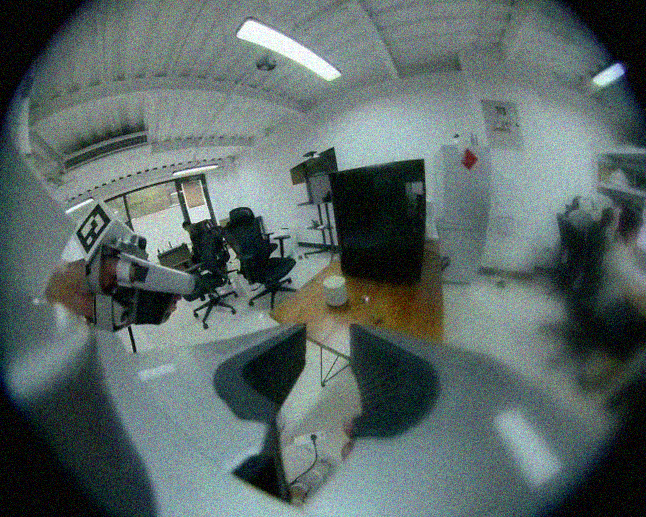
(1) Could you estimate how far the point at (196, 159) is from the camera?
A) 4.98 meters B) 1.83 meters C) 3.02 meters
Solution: C) 3.02 meters
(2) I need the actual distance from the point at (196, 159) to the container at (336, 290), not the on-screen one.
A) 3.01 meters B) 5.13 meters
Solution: B) 5.13 meters
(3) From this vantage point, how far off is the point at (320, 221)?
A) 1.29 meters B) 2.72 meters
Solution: B) 2.72 meters
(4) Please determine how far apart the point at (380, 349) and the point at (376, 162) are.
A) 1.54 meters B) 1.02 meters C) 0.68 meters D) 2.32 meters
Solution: D) 2.32 meters
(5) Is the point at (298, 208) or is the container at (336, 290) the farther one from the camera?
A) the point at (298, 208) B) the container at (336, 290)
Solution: A) the point at (298, 208)
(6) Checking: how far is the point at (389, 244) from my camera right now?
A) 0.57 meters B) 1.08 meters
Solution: A) 0.57 meters
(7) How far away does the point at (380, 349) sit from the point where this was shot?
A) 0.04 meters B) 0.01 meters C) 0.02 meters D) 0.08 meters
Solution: D) 0.08 meters
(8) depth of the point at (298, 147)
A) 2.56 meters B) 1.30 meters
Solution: A) 2.56 meters
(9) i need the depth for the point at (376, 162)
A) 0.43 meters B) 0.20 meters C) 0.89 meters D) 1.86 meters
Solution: D) 1.86 meters
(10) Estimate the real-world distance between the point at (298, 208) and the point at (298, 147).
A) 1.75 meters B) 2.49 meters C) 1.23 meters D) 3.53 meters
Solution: C) 1.23 meters
